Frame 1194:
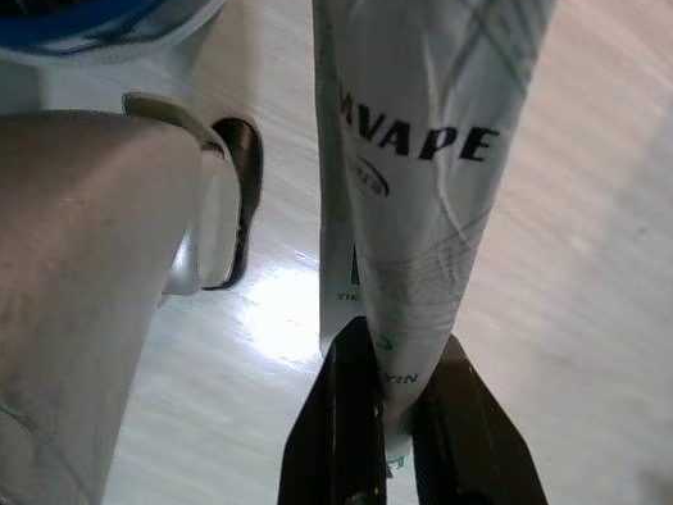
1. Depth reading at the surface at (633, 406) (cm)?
~67.0 cm
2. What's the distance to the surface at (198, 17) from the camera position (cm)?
~44.2 cm
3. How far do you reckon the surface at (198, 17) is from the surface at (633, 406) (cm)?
~68.3 cm
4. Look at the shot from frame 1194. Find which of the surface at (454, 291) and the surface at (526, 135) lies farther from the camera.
The surface at (526, 135)
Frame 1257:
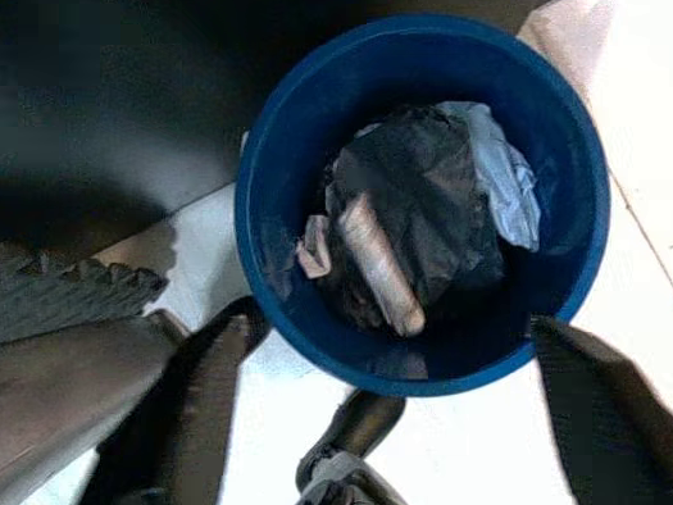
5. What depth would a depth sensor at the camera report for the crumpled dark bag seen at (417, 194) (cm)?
~47.4 cm
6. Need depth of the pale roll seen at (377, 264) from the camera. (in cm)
~46.2 cm
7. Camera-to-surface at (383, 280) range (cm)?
~46.6 cm
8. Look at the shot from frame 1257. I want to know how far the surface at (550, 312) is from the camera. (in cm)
~41.3 cm
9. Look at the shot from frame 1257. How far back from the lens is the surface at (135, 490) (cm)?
~6.7 cm
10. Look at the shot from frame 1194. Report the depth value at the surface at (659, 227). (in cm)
~61.8 cm
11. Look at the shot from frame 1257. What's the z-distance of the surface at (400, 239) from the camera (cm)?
~48.2 cm
